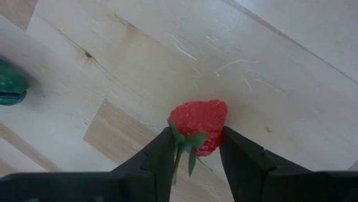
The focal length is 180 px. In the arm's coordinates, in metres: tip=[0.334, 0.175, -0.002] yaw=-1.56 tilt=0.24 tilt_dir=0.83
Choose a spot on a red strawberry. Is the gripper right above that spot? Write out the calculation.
Red strawberry: at (199, 124)
Spot straight below the gripper: (197, 132)
Gap right in the picture ≈ 0.002 m
Gap up in the picture ≈ 0.010 m
Picture right, in the arm's axes = (cos(yaw), sin(yaw)) = (cos(-1.56), sin(-1.56)) = (0.011, -1.000)
Picture up, in the arm's axes = (-sin(yaw), cos(yaw)) = (1.000, 0.011)
Move = gap right * picture right + gap up * picture up = 0.002 * (0.011, -1.000) + 0.010 * (1.000, 0.011) = (0.010, -0.002) m
Target = tip + move = (0.334, 0.175) + (0.010, -0.002) = (0.344, 0.173) m
Length of the move = sqrt(0.010^2 + (-0.002)^2) = 0.010 m
Lined up (within 0.02 m)? 0.010 < 0.02, so yes
